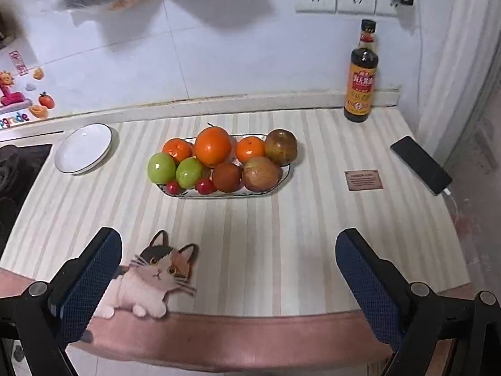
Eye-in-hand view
> What's the big orange at pixel (213, 145)'s width, in m? No need to be exact.
0.07
> Checking: how far is the phone from my camera right now, in m? No need to be exact.
0.50
> What's the range from the camera to the big orange at pixel (213, 145), in m? No need to be exact.
0.53
> Tell me the distance from the viewpoint to the soy sauce bottle. (Unit: m) No need to be exact.
0.50
> In the actual world, the phone at pixel (419, 161) is how far from the soy sauce bottle at pixel (364, 60), in m? No need to be exact.
0.25
